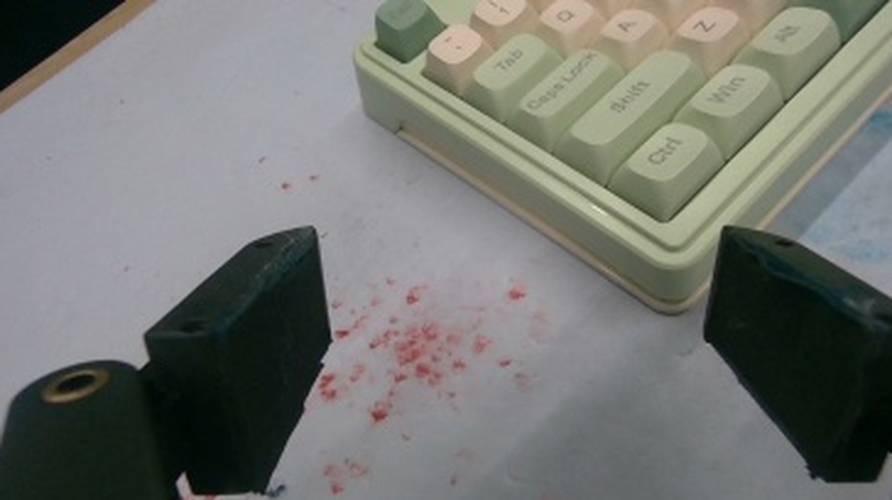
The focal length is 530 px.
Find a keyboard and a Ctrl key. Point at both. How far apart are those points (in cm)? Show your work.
Keyboard: pixel (640, 116), depth ~ 13.2 cm
Ctrl key: pixel (675, 162), depth ~ 12.3 cm
Offset across the image ~ 1.5 cm
Depth offset = 13.2 - 12.3 = 0.9 cm
Distance = sqrt(offset across the image**2 + depth offset**2) = sqrt(1.5**2 + 0.9**2) = 1.7 cm
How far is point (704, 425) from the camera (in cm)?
12.1
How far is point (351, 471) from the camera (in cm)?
13.9
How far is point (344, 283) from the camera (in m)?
0.172
